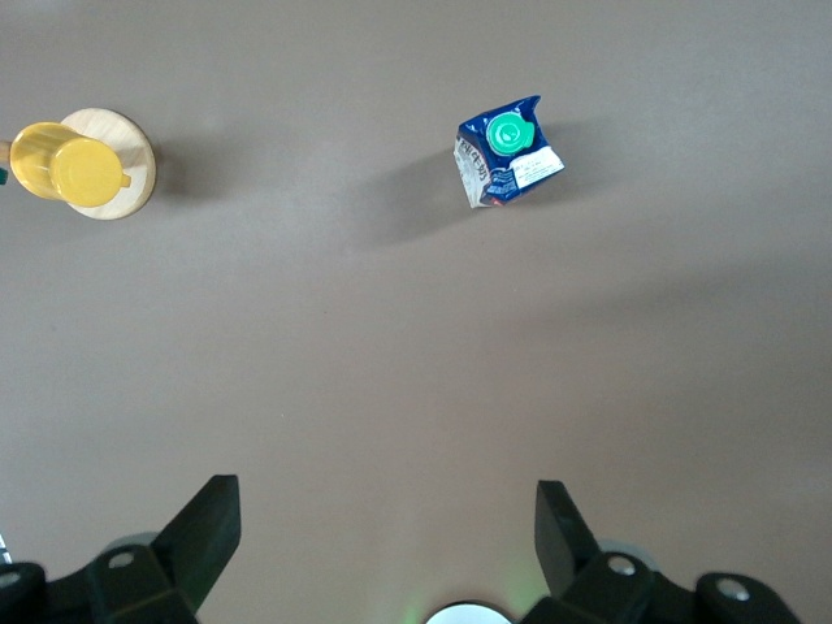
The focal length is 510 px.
distance from camera to the green cap located at (x=510, y=133): 40 centimeters
grip width for the green cap located at (x=510, y=133): 4 centimeters
